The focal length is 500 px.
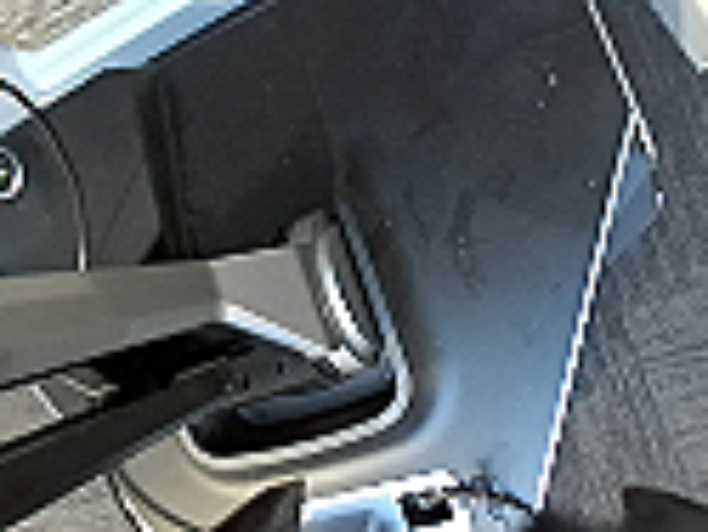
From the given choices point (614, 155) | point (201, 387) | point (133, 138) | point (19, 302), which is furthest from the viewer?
point (133, 138)

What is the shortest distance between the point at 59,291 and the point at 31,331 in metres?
0.02

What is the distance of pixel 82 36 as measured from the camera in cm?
71.4

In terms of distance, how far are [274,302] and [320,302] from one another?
0.146ft

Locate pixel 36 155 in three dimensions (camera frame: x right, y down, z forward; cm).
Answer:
(-32.7, -11.5, 53.6)

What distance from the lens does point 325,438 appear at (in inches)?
15.76

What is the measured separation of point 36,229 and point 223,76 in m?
0.25

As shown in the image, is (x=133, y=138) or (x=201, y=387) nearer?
(x=201, y=387)

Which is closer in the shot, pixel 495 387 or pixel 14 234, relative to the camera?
pixel 495 387

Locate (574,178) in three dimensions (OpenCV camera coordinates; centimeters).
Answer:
(16.6, -6.6, 36.1)

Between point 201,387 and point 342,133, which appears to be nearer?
point 201,387

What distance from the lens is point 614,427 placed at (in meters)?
0.61

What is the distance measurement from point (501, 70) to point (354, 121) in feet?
0.43

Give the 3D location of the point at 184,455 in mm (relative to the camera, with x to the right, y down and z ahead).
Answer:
(-157, 177, 469)

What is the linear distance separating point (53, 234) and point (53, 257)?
0.02m

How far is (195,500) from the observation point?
0.47 meters

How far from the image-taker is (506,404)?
367mm

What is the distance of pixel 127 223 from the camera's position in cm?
49.2

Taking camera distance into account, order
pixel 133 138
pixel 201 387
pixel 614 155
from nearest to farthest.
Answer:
pixel 201 387, pixel 614 155, pixel 133 138

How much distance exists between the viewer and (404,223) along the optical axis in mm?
408

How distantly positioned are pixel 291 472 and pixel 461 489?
0.465 feet

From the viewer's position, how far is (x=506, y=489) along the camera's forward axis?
1.197 ft

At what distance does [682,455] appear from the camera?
584 millimetres
